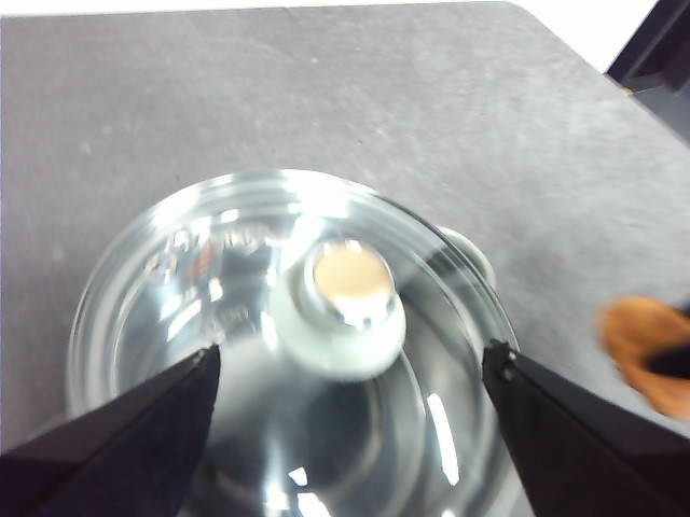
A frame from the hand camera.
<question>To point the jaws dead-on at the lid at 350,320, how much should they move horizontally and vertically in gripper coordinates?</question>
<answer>Left by 1 millimeter; down by 31 millimeters.</answer>
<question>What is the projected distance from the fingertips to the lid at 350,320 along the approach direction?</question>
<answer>81 millimeters.</answer>
